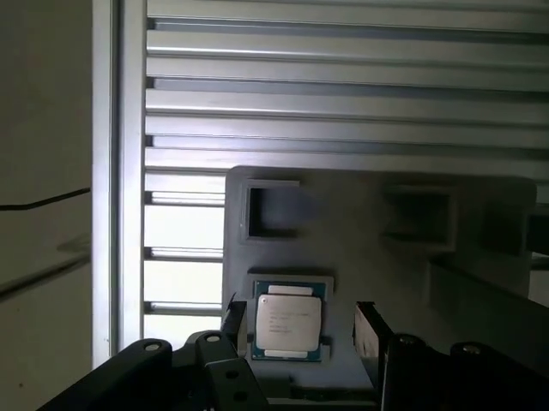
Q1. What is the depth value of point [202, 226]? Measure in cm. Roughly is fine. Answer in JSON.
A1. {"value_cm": 24}

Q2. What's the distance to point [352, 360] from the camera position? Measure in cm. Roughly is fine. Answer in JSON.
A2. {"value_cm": 24}

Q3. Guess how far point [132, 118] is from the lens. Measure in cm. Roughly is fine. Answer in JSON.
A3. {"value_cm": 23}

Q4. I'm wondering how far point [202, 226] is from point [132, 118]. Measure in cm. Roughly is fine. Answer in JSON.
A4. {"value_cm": 9}

